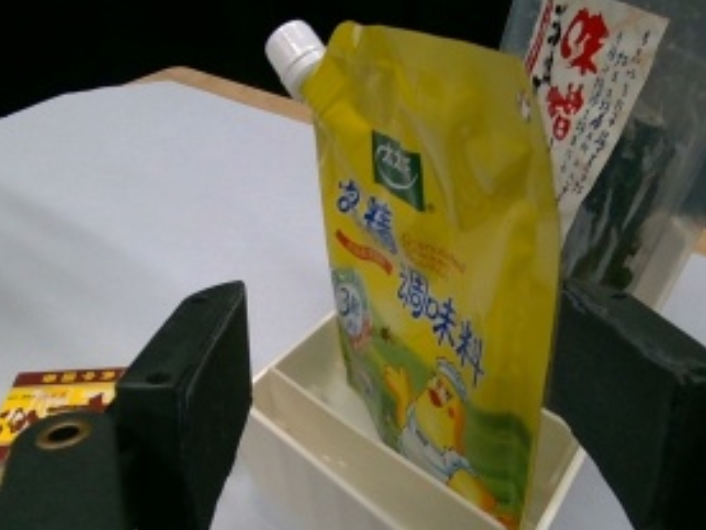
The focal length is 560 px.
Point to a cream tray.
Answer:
(350, 485)

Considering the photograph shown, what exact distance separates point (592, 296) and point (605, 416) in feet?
0.07

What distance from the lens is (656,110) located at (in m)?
0.19

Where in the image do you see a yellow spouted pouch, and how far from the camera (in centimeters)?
(439, 266), 18.3 centimeters

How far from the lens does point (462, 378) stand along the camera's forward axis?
18.2 cm

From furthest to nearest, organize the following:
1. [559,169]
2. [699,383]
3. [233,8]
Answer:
1. [233,8]
2. [559,169]
3. [699,383]

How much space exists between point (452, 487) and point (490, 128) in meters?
0.14

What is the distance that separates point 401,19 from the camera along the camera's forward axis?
1.62 m

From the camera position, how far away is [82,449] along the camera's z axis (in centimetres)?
6.1

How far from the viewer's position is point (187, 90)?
692 mm

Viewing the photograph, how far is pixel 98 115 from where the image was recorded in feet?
2.08

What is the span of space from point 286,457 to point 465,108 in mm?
141

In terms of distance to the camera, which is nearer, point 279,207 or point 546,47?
point 546,47

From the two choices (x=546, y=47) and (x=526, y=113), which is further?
(x=546, y=47)

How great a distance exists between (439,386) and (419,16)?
1.61 m

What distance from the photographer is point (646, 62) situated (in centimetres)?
19.4

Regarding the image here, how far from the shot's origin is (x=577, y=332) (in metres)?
0.09

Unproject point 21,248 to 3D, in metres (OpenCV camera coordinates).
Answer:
(-0.264, -0.013, 0.440)

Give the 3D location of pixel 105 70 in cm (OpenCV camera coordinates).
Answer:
(-58.6, -46.2, 132.1)
